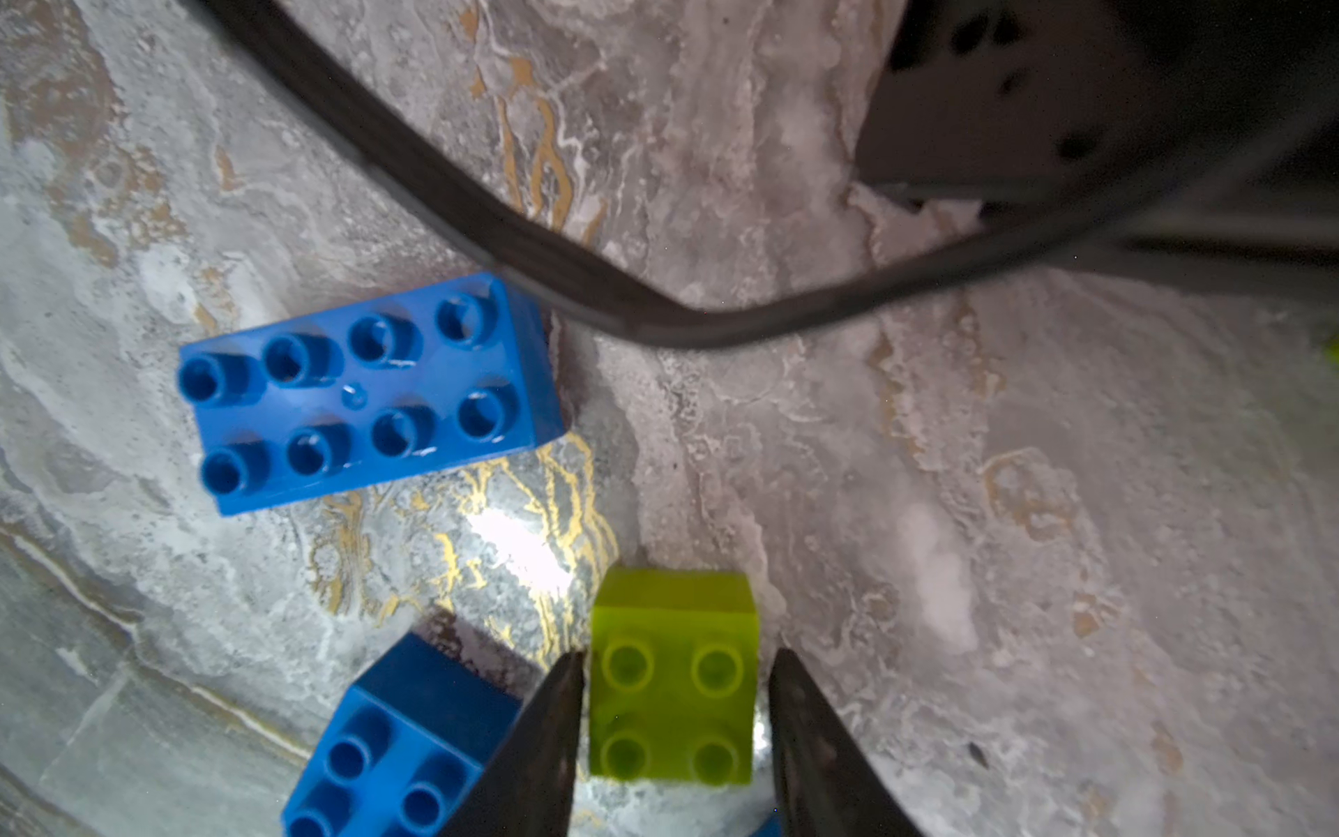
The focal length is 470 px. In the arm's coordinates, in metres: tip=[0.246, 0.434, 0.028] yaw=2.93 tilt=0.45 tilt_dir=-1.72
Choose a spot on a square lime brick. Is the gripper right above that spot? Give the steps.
Square lime brick: at (671, 623)
Going straight down, the gripper lands at: (673, 677)
Offset right in the picture ≈ 0.000 m
Offset up in the picture ≈ 0.015 m
Picture right, in the arm's axes = (cos(yaw), sin(yaw)) = (cos(2.93), sin(2.93)) = (-0.978, 0.210)
Picture up, in the arm's axes = (-sin(yaw), cos(yaw)) = (-0.210, -0.978)
Move = offset right * picture right + offset up * picture up = 0.000 * (-0.978, 0.210) + 0.015 * (-0.210, -0.978) = (-0.003, -0.015) m
Target = tip + move = (0.246, 0.434) + (-0.003, -0.015) = (0.243, 0.419) m
Distance to move = sqrt((-0.003)^2 + (-0.015)^2) = 0.015 m
Lined up (within 0.02 m)? 0.015 < 0.02, so yes
